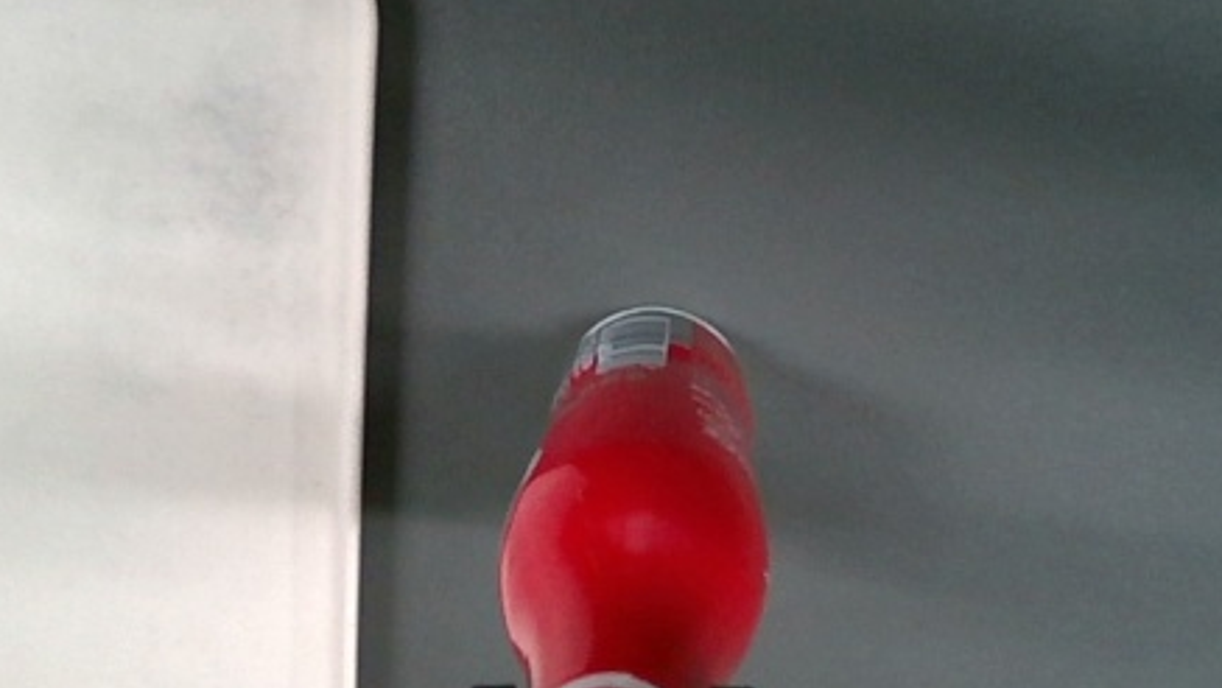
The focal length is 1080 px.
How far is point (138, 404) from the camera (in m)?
0.306
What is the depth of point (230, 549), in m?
0.319
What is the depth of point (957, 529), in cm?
32.0
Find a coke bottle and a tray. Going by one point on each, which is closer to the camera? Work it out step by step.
Coke bottle: pixel (636, 552), depth ~ 17.7 cm
Tray: pixel (65, 76), depth ~ 27.9 cm
Compare the depths: 17.7 < 27.9
Closer: coke bottle
